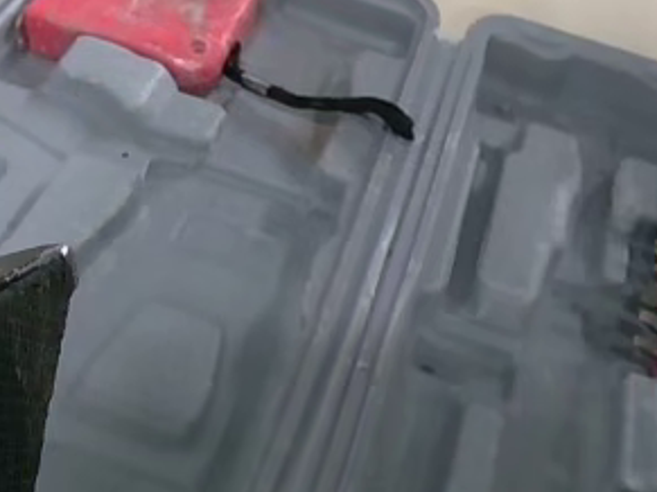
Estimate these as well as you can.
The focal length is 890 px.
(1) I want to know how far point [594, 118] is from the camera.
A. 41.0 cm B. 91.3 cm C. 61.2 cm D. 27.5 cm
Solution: D.
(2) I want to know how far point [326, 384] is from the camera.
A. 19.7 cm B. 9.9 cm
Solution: A.
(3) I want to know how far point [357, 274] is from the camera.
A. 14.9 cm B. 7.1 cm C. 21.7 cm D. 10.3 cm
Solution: C.
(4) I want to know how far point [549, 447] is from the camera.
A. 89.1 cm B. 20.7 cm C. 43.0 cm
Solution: B.
